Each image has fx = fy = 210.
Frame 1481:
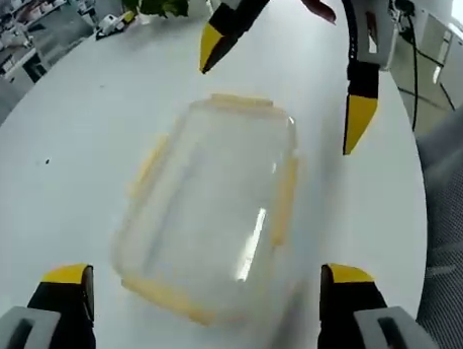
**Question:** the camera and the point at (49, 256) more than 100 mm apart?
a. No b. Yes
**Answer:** b.

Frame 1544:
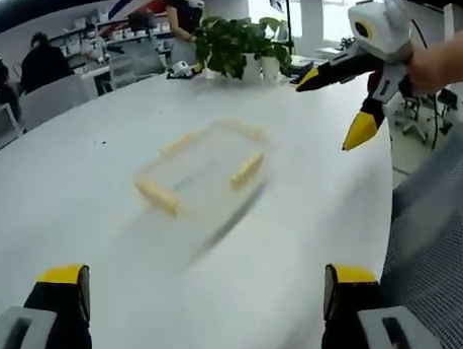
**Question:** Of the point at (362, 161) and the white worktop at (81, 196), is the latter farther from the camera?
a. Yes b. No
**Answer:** b.

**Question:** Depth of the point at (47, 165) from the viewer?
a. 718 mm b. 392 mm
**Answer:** b.

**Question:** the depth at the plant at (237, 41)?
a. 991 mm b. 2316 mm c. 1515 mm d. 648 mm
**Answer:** d.

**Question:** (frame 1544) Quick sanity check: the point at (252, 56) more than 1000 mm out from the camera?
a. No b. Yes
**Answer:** a.

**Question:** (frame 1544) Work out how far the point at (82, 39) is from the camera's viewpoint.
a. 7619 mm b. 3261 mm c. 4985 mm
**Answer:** b.

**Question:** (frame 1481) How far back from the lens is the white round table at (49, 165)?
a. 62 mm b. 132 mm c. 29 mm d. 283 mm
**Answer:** d.

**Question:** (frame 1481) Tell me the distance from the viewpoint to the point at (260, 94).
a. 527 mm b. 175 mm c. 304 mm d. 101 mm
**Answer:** c.

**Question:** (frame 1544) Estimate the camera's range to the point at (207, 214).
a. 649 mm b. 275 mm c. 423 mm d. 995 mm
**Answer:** b.

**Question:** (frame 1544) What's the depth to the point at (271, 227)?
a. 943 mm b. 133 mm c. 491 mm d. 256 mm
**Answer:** d.

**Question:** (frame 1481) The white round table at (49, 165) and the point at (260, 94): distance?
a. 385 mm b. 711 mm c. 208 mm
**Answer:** a.

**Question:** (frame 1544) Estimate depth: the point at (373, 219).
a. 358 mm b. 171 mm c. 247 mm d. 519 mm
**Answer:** c.

